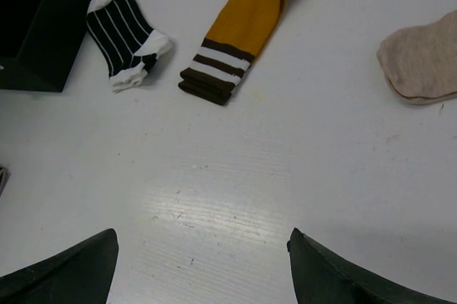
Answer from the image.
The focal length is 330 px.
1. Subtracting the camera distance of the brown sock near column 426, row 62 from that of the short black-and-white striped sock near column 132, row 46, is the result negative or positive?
positive
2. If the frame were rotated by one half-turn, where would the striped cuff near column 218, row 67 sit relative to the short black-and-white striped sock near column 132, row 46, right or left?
left
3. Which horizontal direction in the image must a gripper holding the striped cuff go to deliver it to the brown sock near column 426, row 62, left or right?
right
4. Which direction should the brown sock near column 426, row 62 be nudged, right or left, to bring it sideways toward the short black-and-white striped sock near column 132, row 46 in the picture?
left
